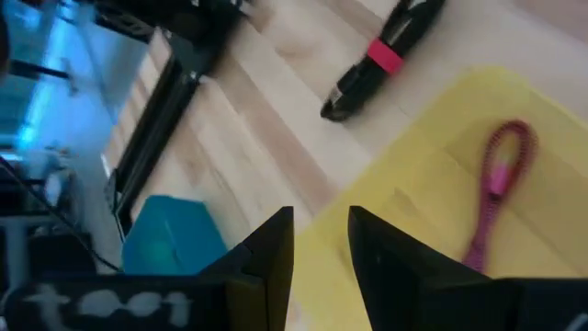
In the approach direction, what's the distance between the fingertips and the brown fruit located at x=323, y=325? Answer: not in the image
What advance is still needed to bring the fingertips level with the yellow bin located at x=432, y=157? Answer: 4.7 in
